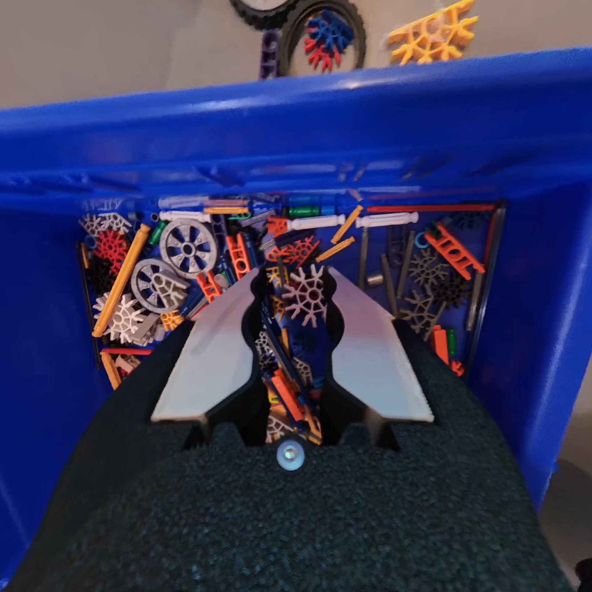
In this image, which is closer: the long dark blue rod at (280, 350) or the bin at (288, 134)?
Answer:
The closer one is the bin.
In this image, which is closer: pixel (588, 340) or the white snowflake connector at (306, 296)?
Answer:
The closer one is pixel (588, 340).
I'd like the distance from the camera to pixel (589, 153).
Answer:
The camera is 7.3 centimetres from pixel (589, 153).
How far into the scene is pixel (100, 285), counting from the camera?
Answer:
It's 17.3 centimetres away.
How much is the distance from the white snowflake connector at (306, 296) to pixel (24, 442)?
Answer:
roughly 18.6 centimetres
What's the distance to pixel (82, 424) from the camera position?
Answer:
Maybe 17.7 centimetres.
